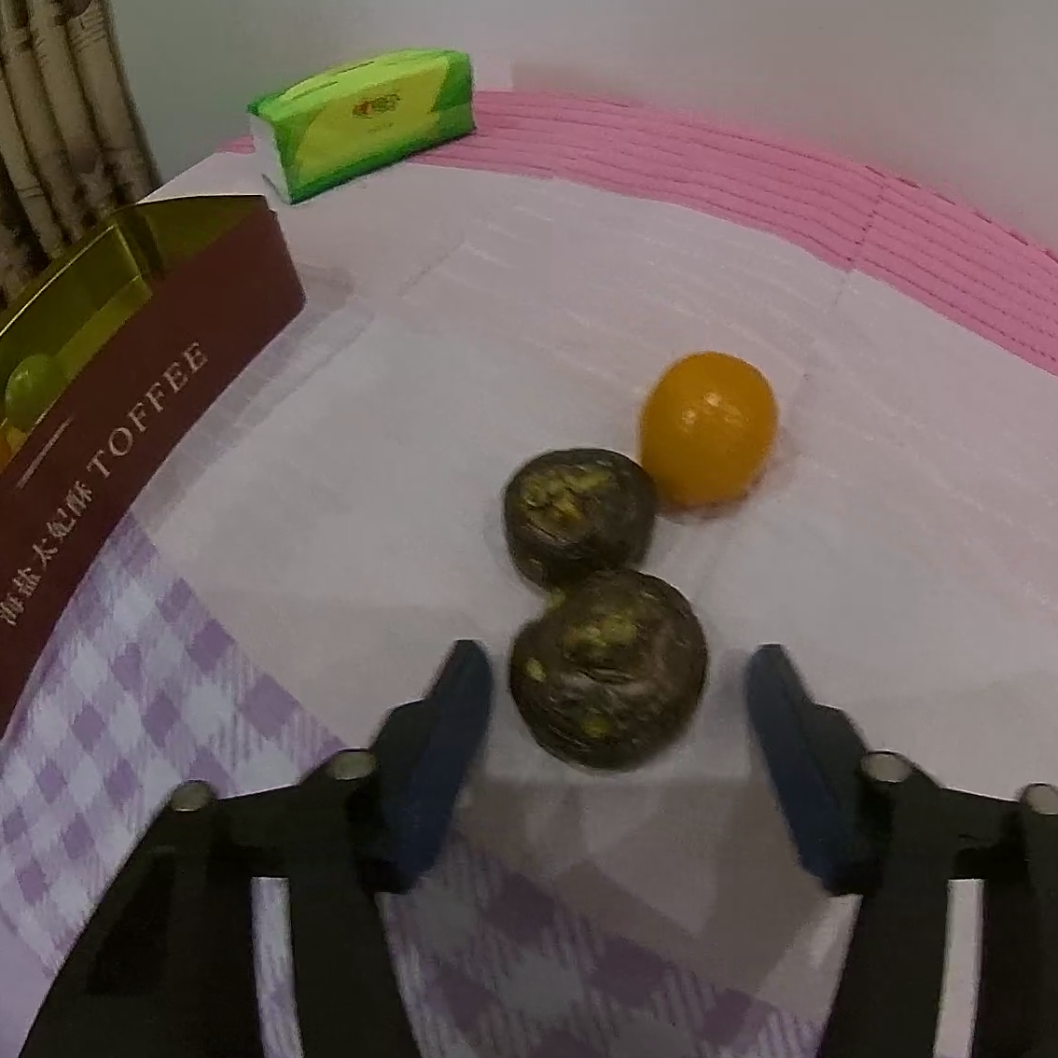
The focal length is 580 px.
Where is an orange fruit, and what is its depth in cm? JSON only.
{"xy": [706, 427], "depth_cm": 13.2}
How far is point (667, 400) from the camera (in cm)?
13.6
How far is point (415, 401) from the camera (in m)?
0.173
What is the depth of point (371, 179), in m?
0.284
